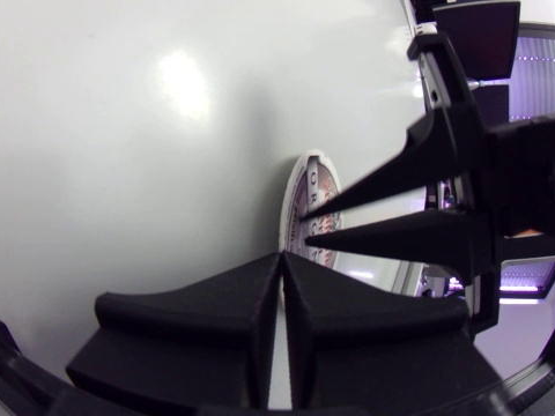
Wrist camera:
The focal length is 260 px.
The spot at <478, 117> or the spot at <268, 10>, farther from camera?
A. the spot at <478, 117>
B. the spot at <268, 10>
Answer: B. the spot at <268, 10>
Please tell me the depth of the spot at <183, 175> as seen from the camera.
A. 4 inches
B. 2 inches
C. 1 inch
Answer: A. 4 inches
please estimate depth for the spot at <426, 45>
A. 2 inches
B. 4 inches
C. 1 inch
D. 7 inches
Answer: B. 4 inches
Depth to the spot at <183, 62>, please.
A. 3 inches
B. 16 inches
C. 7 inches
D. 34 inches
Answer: A. 3 inches
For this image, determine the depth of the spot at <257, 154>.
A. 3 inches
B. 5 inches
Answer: B. 5 inches
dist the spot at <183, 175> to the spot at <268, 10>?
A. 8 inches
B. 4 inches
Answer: B. 4 inches
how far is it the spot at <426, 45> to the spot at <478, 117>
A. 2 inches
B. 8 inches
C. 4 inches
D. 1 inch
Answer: A. 2 inches
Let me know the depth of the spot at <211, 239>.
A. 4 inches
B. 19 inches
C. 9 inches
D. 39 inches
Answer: A. 4 inches
